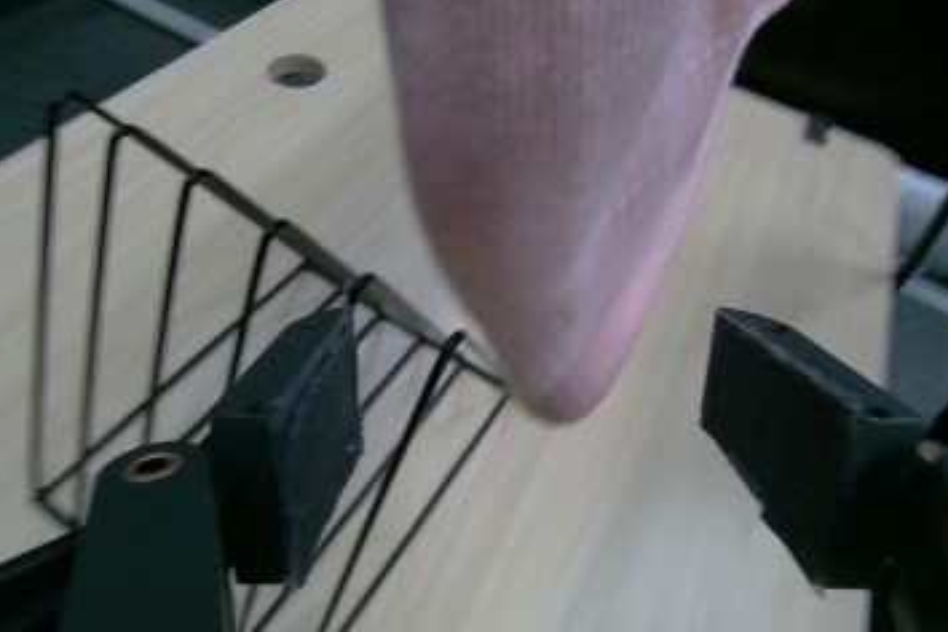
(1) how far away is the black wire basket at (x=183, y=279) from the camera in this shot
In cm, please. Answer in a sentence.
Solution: It's roughly 36.7 cm from the lens.
